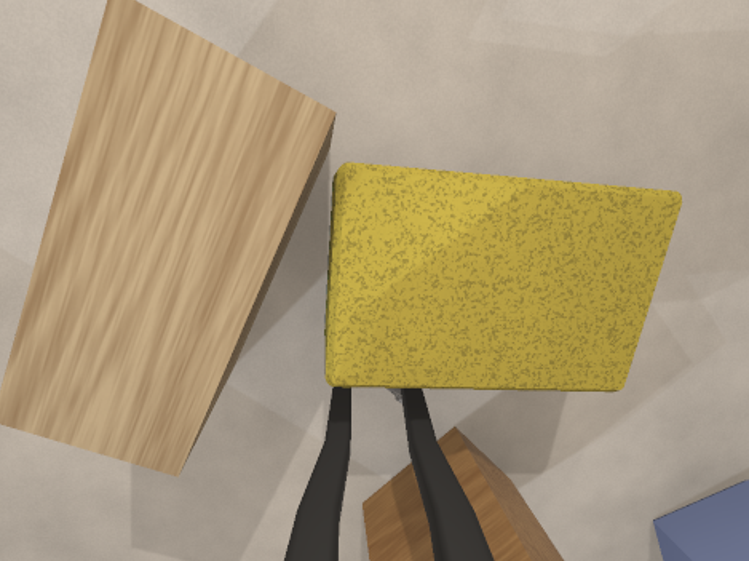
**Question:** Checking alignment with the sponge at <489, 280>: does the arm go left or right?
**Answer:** right

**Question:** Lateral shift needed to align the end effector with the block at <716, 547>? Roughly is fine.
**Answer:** right 16 centimeters

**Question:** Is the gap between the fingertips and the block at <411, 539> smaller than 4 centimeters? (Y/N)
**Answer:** N

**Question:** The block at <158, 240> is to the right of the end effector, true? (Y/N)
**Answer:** N

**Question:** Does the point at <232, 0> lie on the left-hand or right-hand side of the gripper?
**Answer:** left

